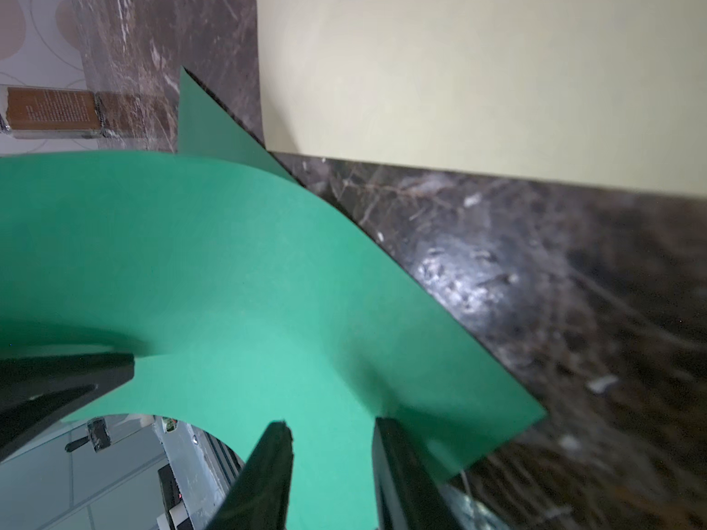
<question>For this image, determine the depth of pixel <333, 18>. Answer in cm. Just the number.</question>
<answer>7.6</answer>
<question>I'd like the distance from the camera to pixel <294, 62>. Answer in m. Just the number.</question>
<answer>0.089</answer>
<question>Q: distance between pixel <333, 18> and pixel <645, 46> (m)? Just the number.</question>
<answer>0.063</answer>
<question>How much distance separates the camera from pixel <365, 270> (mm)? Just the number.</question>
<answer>86</answer>
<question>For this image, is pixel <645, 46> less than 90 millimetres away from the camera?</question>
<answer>Yes</answer>
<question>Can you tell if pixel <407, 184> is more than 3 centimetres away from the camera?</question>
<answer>Yes</answer>
